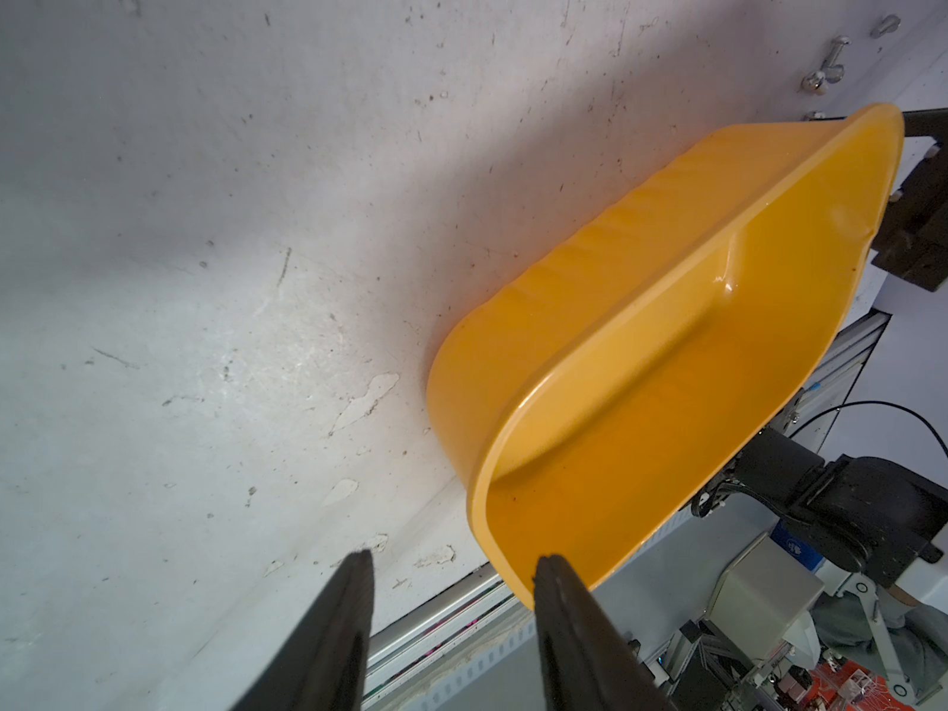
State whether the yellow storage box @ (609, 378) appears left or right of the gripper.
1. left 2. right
2
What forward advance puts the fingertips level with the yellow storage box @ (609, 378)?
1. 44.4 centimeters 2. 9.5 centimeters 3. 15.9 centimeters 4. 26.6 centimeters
3
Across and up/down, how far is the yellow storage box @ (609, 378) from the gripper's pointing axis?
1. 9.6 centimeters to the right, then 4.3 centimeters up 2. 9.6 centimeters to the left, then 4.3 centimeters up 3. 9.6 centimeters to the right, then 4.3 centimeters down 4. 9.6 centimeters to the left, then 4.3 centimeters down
3
